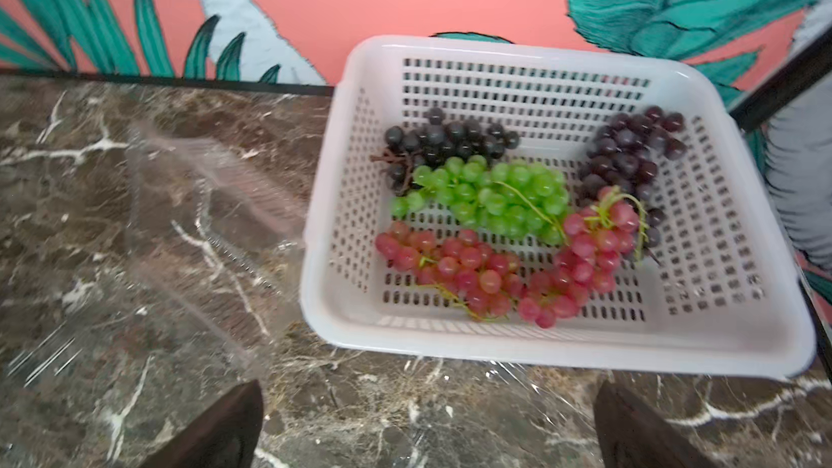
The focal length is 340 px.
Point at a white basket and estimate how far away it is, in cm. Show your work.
Location: (707, 312)
Endpoints: (313, 187), (777, 224)
Size in pixels = √((777 − 313)² + (224 − 187)²) = 465 px
Physical size ≈ 35.8 cm
Depth = focal length × physical size ÷ size in pixels = 340 × 35.8 ÷ 465 = 26.2 cm
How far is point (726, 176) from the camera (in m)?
0.290
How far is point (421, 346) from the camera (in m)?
0.216
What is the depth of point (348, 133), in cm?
28.4
